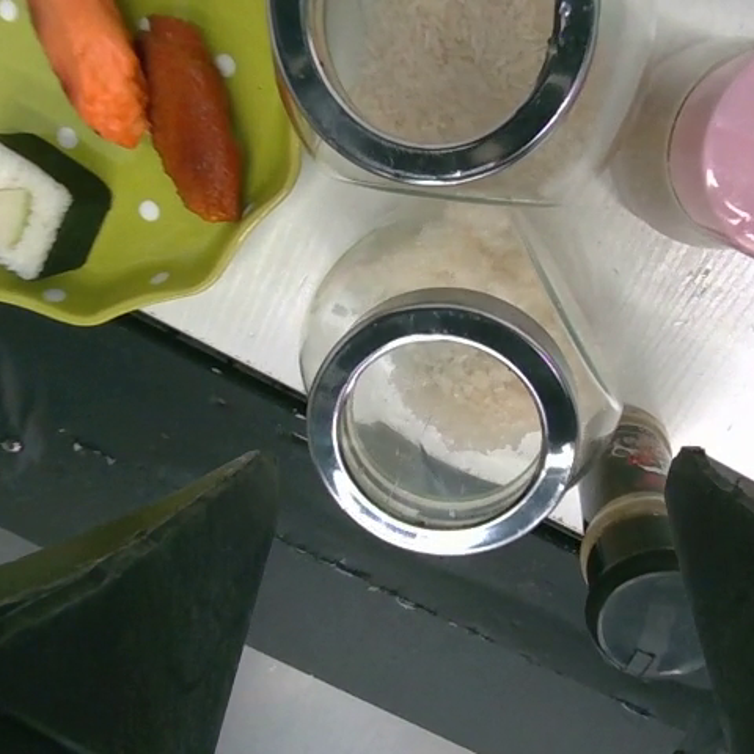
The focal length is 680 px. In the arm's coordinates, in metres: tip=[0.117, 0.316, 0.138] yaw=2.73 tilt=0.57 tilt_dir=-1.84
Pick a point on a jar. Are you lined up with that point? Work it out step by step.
Jar: at (461, 404)
Spot straight below the gripper: (482, 423)
Offset right in the picture ≈ -0.005 m
Offset up in the picture ≈ 0.004 m
Picture right, in the arm's axes = (cos(yaw), sin(yaw)) = (cos(2.73), sin(2.73)) = (-0.916, 0.400)
Picture up, in the arm's axes = (-sin(yaw), cos(yaw)) = (-0.400, -0.916)
Move = offset right * picture right + offset up * picture up = -0.005 * (-0.916, 0.400) + 0.004 * (-0.400, -0.916) = (0.003, -0.006) m
Target = tip + move = (0.117, 0.316) + (0.003, -0.006) = (0.120, 0.310) m
Length of the move = sqrt(0.003^2 + (-0.006)^2) = 0.007 m
Lined up (within 0.02 m)? 0.007 < 0.02, so yes
